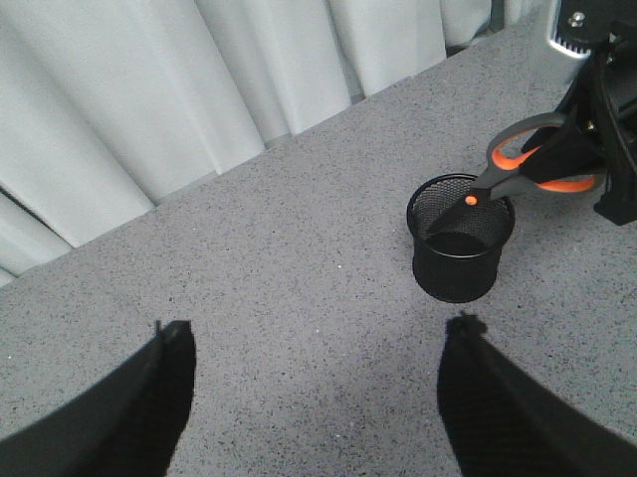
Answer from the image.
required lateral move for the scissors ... right
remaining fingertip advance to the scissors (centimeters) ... 28.1
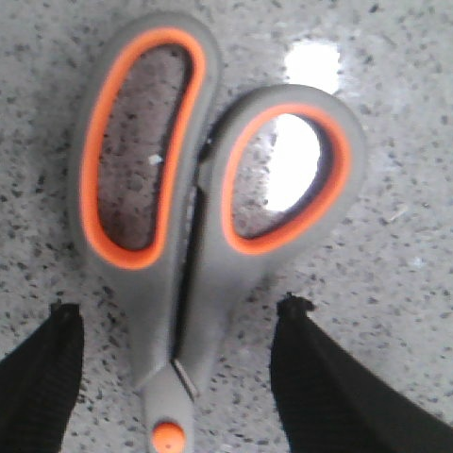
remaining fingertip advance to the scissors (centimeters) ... 1.9
